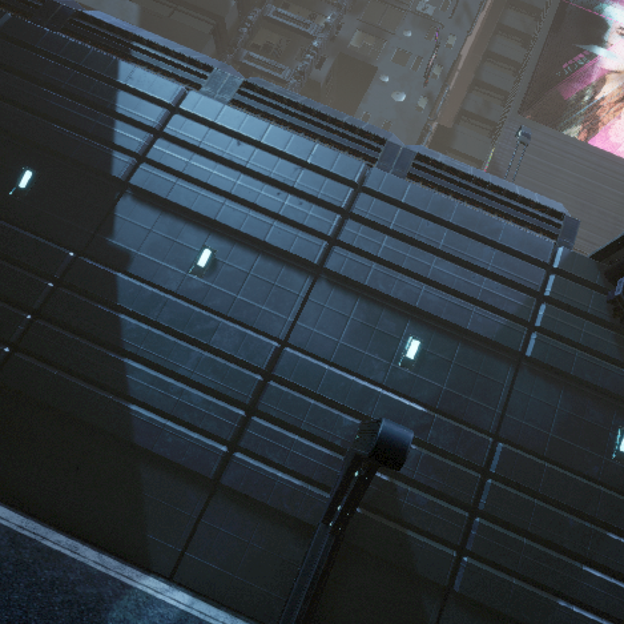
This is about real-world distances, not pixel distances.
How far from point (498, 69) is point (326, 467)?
34037 mm

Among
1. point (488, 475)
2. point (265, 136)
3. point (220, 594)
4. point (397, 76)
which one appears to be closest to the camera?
point (220, 594)

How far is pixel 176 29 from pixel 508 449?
2865 cm

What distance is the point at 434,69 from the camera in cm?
2938

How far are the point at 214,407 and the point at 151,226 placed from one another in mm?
5385

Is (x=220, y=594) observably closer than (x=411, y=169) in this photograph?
Yes

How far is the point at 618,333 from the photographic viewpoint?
11.4m

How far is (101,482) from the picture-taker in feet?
34.1

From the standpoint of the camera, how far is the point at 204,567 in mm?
9881

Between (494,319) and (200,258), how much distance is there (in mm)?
8187

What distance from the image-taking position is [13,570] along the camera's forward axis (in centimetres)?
793

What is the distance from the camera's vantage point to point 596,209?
81.0 feet

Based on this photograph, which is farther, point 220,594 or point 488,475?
point 488,475

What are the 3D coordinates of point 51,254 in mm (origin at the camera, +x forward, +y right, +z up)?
(11753, -6789, 1489)

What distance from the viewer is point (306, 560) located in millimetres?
9454

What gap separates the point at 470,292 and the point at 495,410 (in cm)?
324

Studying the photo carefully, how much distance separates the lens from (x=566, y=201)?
24812 millimetres

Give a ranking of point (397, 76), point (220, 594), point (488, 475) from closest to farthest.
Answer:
point (220, 594)
point (488, 475)
point (397, 76)

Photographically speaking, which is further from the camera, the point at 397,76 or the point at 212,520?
the point at 397,76

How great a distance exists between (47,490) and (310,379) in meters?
6.59

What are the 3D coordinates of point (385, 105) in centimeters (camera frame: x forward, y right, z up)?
(2841, 500, 1380)

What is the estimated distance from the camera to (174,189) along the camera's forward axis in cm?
1231

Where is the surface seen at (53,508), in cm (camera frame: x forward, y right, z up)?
(1025, -590, -455)
